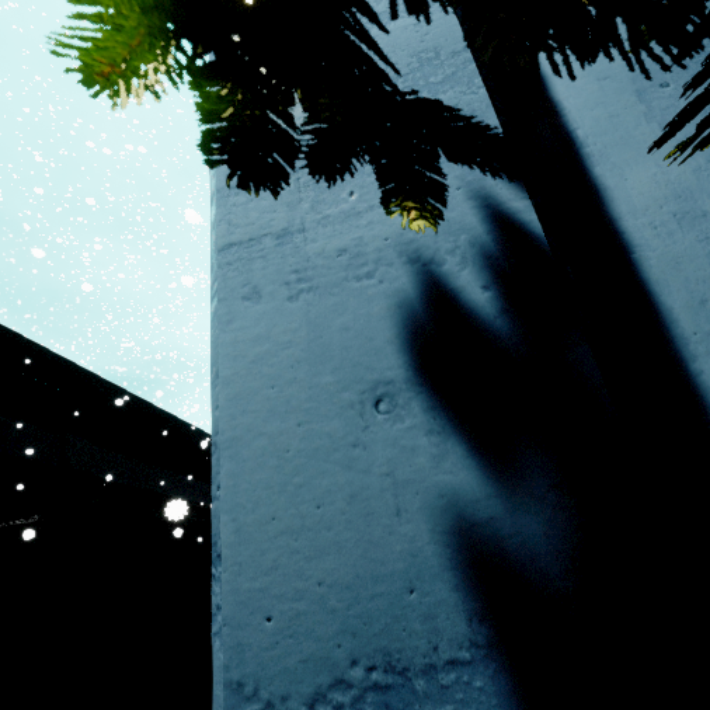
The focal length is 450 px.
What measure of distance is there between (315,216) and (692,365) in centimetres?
129

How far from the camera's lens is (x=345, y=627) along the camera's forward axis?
0.86 metres

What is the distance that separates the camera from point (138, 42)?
575 millimetres

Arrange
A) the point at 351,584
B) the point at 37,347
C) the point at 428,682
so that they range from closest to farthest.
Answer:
1. the point at 428,682
2. the point at 351,584
3. the point at 37,347

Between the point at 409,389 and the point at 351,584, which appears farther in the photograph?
the point at 409,389

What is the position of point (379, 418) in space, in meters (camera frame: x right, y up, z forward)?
(0.06, -0.15, 1.04)

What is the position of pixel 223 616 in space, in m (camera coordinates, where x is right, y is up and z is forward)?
(-0.27, -0.55, 0.93)

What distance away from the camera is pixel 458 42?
1.56m

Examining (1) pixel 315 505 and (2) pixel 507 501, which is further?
(1) pixel 315 505

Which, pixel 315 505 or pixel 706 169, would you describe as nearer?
pixel 315 505

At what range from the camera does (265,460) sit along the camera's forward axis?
1060mm

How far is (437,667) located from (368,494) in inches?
13.7

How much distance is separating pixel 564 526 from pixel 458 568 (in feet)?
0.75

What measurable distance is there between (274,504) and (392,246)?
2.42 ft

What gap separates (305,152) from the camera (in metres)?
0.68

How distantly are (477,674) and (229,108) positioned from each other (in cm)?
100

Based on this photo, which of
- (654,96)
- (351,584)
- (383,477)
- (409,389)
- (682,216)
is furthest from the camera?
(654,96)

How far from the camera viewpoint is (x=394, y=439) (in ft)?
3.30

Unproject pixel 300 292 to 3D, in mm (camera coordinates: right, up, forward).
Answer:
(-145, 168, 1254)

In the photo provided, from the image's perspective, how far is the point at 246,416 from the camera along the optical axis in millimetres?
1125

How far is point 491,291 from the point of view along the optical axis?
1.11 meters

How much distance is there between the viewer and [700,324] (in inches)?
56.6

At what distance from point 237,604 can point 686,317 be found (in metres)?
1.61
